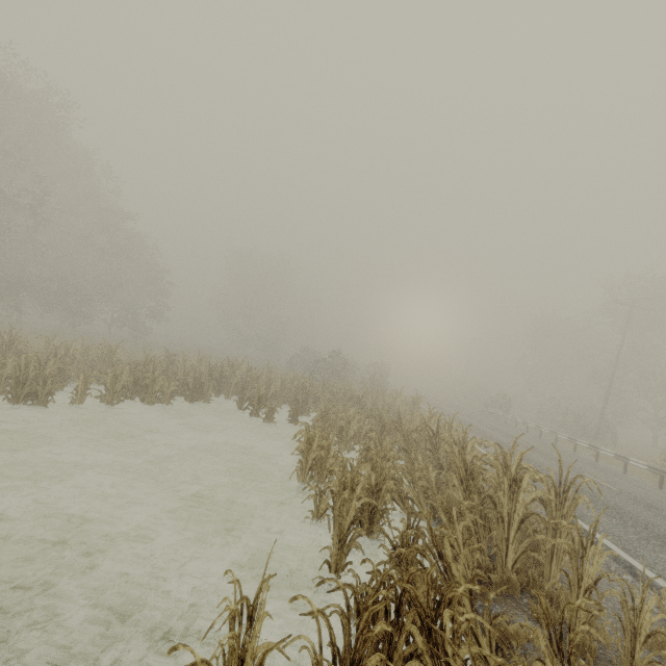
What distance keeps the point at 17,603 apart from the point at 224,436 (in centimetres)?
815

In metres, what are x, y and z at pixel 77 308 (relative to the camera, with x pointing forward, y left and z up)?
(26.50, 20.33, 1.95)

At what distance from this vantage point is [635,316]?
107 feet

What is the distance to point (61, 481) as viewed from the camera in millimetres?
6965

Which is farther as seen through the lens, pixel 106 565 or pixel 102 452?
pixel 102 452

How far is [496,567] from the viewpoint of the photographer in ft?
17.4

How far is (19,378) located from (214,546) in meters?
8.32

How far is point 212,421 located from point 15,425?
19.1ft

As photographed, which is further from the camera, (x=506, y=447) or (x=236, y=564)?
(x=506, y=447)

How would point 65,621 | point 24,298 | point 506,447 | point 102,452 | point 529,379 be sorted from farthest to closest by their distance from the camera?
point 529,379, point 24,298, point 506,447, point 102,452, point 65,621

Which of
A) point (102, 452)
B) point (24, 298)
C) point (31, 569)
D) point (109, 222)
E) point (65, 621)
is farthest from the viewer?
point (109, 222)

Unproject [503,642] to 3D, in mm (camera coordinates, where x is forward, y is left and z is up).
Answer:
(3979, -2033, -3699)

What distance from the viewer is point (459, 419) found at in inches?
941

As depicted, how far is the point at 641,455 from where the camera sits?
77.5 ft

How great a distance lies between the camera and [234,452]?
427 inches

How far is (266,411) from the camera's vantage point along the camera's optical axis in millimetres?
13227

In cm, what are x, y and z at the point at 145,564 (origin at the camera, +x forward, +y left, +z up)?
(507, 286, -353)

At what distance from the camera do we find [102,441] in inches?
372

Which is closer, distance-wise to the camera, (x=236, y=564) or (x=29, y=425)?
(x=236, y=564)
